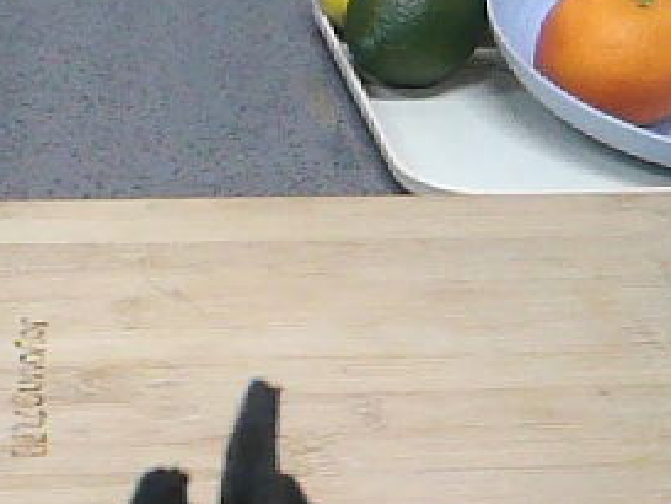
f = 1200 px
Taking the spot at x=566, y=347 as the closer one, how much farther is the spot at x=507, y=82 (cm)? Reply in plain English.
24.1cm more distance.
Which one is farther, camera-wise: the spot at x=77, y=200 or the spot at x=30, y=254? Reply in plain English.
The more distant is the spot at x=77, y=200.
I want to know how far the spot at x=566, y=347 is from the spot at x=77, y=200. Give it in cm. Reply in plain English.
It comes to 21.2cm.
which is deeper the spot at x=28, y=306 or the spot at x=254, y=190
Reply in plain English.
It's the spot at x=254, y=190.
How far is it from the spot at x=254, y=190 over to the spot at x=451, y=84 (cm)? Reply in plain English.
16.5cm or so.
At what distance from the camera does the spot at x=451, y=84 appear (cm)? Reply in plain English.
Roughly 64.2cm from the viewpoint.
